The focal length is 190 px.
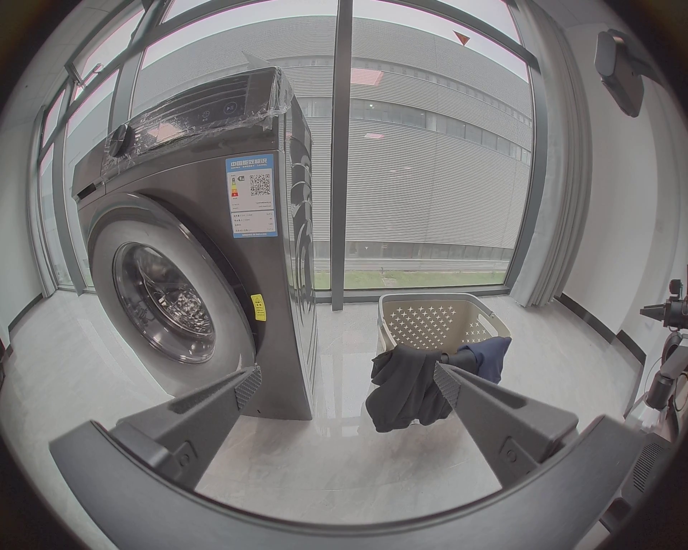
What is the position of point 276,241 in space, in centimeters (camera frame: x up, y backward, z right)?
(4.7, -25.1, -9.3)

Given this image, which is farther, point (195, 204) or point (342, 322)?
point (342, 322)

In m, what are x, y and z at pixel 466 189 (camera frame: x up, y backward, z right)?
(0.542, -0.988, 0.780)

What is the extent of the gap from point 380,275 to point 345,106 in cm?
95.0

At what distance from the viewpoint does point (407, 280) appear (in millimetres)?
1234

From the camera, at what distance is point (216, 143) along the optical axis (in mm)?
181

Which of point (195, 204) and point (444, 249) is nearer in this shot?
point (195, 204)

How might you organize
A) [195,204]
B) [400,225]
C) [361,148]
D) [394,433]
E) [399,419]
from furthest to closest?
[400,225]
[361,148]
[394,433]
[399,419]
[195,204]

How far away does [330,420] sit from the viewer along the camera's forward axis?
20.54 inches

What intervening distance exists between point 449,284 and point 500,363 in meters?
1.010

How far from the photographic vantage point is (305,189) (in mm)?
440

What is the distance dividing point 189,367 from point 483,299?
169.1cm

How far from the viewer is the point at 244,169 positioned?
0.203 meters

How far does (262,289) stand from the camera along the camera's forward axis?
0.282 metres

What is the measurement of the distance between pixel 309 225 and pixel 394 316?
1.335ft

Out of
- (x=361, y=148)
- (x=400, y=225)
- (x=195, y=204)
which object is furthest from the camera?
(x=400, y=225)

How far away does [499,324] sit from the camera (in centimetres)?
46.0

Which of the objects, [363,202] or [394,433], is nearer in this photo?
[394,433]

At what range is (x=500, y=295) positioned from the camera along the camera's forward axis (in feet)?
4.117

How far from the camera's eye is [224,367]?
0.322 metres

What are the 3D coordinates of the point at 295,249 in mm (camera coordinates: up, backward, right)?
(46, -328, -86)

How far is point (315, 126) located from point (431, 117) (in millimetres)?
655

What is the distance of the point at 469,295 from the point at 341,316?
0.667 metres
